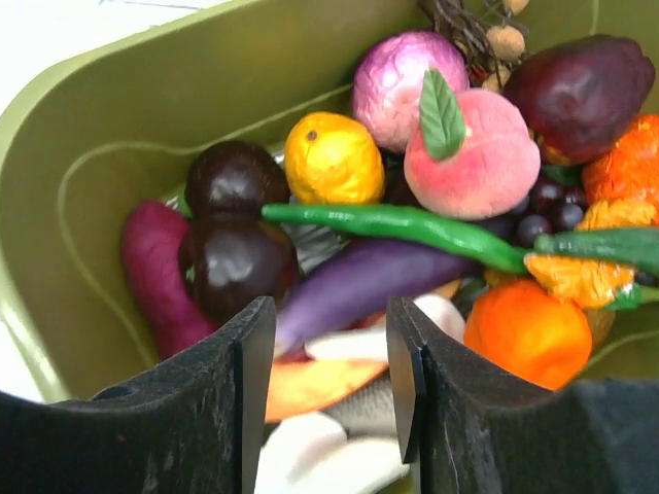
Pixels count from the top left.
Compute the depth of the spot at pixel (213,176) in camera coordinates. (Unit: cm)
About 25.9 centimeters
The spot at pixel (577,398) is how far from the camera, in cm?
About 3.5 centimeters
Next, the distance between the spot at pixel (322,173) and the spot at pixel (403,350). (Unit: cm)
About 15.0 centimeters
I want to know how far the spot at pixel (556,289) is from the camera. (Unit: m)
About 0.233 meters
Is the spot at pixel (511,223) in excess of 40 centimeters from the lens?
No
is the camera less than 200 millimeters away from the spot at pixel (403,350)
Yes
